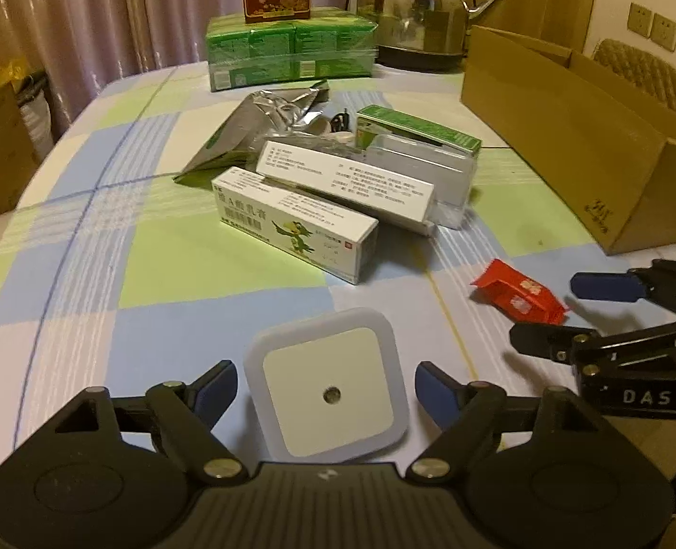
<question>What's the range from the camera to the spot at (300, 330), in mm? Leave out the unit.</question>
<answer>136</answer>
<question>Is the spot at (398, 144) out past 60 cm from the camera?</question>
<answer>no</answer>
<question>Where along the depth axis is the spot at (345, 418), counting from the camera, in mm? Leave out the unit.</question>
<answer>131</answer>
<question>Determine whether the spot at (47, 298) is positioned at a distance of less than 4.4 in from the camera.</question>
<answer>no</answer>
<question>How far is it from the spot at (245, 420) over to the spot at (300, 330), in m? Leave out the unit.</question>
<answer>0.069</answer>
